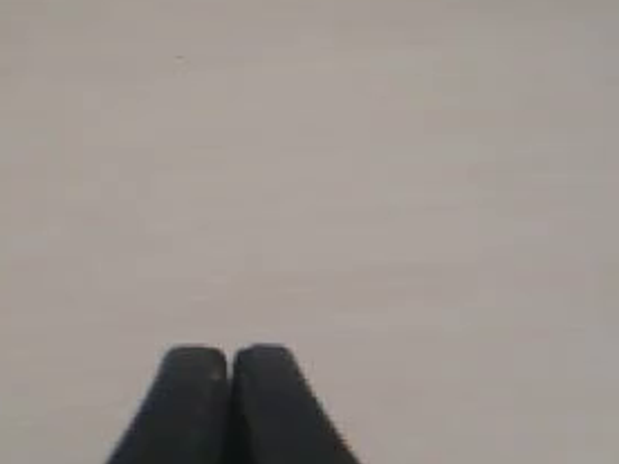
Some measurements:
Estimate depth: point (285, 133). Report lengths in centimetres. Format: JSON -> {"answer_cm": 48.9}
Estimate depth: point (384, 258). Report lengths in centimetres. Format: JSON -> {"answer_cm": 42.3}
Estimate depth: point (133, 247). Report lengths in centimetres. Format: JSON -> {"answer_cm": 42.6}
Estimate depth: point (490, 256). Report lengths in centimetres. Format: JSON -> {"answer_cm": 42.4}
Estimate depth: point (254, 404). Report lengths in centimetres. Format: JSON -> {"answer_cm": 10.3}
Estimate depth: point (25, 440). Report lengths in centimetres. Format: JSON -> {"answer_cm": 35.3}
